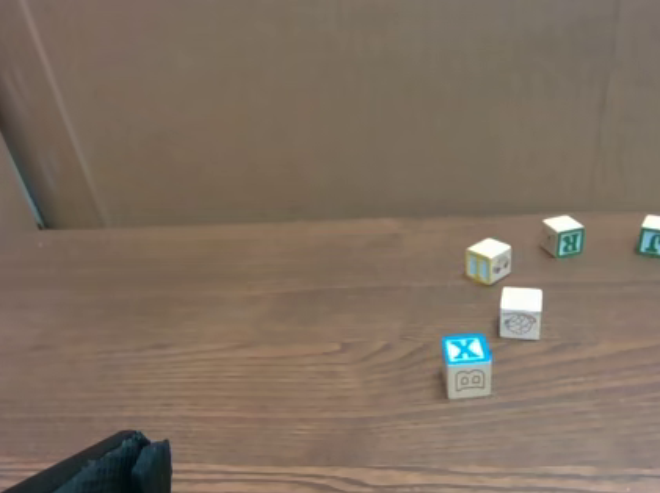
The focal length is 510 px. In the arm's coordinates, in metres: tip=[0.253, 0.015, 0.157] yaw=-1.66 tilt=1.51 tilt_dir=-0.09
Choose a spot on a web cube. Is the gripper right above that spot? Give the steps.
Web cube: at (466, 348)
Spot straight below the gripper: below the image
Offset right in the image ≈ 0.039 m
Offset up in the image ≈ 0.212 m
Image right, in the arm's axes = (cos(yaw), sin(yaw)) = (cos(-1.66), sin(-1.66)) = (-0.089, -0.996)
Image up, in the arm's axes = (-sin(yaw), cos(yaw)) = (0.996, -0.089)
Move = offset right · image right + offset up · image up = 0.039 · (-0.089, -0.996) + 0.212 · (0.996, -0.089) = (0.208, -0.058) m
Target = tip + move = (0.253, 0.015) + (0.208, -0.058) = (0.461, -0.043) m
Distance to move = √(0.208² + (-0.058)²) = 0.216 m
Lined up (within 0.02 m)? 0.216 ≥ 0.02, so no
